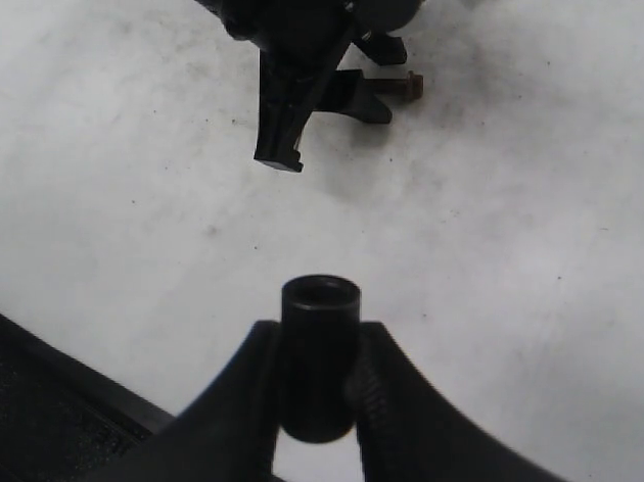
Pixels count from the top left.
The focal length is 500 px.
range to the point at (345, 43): 9.8 inches
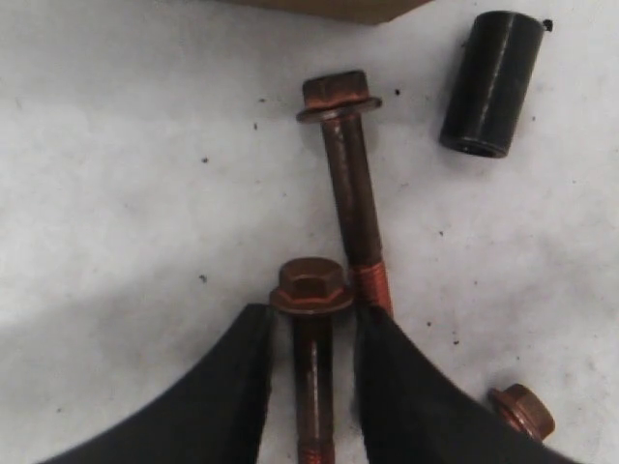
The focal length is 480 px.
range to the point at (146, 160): 4.3 inches
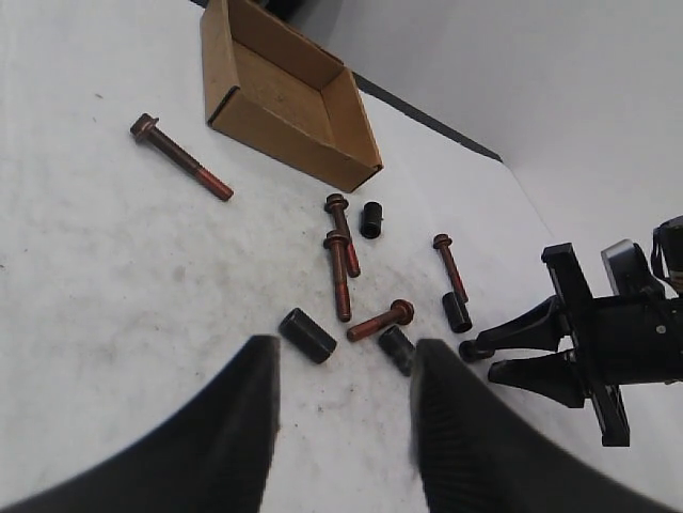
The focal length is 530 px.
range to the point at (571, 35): 34.2 inches
